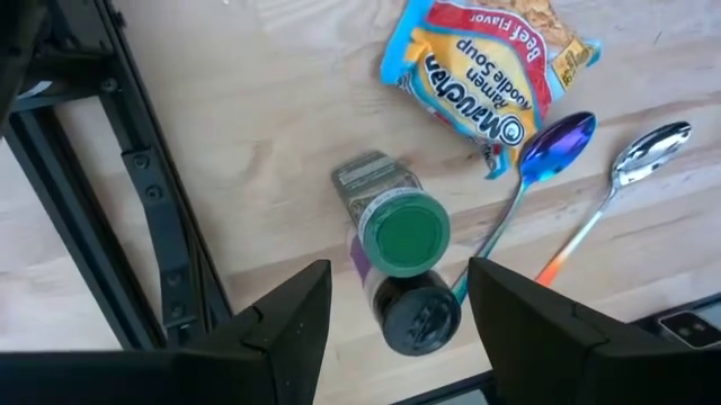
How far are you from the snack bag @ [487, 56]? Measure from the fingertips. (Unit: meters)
0.165 m
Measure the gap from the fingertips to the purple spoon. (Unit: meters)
0.220 m
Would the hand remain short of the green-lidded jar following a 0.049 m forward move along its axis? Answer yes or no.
Yes
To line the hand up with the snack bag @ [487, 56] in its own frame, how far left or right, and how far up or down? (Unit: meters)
0.063 m to the right, 0.065 m up
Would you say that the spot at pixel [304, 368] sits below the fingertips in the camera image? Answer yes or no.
Yes
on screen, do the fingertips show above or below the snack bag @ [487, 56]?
Below
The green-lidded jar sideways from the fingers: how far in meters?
0.007 m to the right
